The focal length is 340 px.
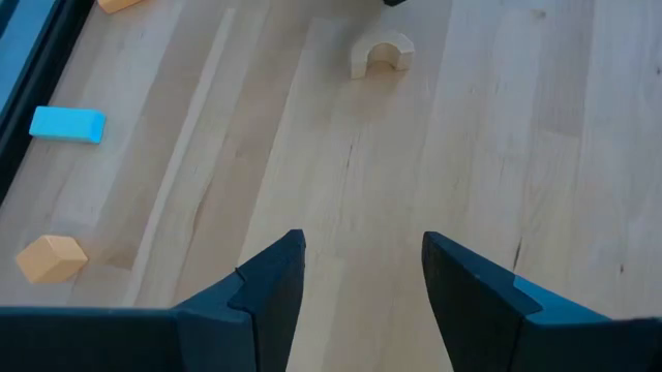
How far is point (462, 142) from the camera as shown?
1.046 feet

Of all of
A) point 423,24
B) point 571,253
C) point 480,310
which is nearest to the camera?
point 480,310

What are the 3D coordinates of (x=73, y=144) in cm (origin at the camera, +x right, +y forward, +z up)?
(-26.1, 33.2, 4.6)

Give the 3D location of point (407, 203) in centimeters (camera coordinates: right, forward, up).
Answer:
(6.7, 30.8, -1.2)

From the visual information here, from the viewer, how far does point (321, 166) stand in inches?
12.54

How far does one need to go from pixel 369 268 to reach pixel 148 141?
0.815 ft

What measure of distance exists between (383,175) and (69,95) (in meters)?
0.333

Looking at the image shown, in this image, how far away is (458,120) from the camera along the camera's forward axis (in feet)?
1.063

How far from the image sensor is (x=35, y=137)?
0.335m

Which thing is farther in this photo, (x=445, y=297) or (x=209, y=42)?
(x=209, y=42)

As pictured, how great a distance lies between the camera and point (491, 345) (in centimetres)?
6.7

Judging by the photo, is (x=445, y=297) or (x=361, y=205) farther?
(x=361, y=205)

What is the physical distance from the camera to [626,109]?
0.320 m

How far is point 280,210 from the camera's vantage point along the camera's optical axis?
0.311m

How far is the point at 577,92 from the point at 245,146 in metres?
0.330

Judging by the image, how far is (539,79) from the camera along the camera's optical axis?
0.331 meters

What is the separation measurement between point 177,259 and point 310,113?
7.32 inches

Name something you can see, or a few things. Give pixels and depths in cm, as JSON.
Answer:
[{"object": "pale natural-wood arch block", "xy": [382, 55], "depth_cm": 33.1}]
